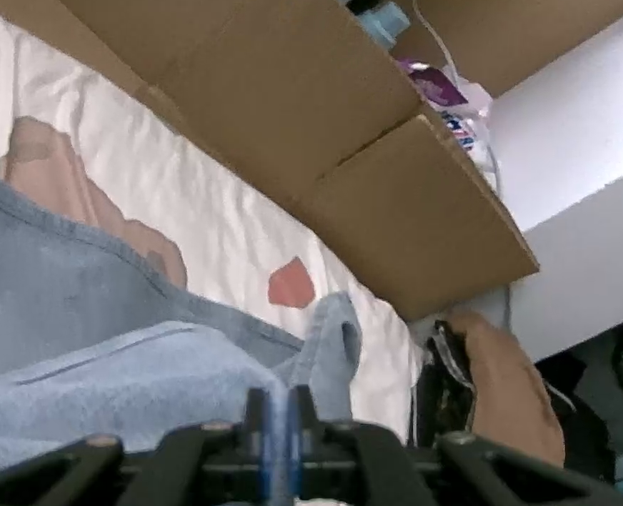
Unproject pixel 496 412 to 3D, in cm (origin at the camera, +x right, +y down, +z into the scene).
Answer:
(18.7, 15.5, 49.2)

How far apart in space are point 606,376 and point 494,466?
37.35 inches

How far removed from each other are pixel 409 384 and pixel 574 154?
324mm

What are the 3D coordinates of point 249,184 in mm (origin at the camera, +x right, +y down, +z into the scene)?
(-60, -67, 521)

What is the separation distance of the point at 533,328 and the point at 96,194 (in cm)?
50.7

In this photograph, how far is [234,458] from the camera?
0.093 metres

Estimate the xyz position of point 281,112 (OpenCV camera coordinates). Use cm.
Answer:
(-2.7, -13.6, 50.6)

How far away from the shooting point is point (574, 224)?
1.702 feet

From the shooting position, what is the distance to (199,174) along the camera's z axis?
1.536 ft

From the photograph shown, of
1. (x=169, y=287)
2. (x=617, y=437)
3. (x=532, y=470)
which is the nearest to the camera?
(x=532, y=470)

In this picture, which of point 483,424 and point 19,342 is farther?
point 483,424

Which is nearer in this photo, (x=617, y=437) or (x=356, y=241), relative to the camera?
(x=356, y=241)

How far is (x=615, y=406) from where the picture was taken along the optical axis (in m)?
0.864

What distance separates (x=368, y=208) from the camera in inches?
21.23

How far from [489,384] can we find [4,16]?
1.879 ft

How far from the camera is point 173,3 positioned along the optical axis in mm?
448

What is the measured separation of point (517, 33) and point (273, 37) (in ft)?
1.428

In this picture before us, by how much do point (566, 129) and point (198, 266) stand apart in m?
0.477

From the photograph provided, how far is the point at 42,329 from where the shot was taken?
11.43 inches

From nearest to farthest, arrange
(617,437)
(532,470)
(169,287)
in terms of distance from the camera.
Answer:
1. (532,470)
2. (169,287)
3. (617,437)

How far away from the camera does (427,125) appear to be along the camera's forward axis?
466 mm

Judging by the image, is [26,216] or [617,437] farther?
[617,437]

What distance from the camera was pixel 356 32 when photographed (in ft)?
1.490
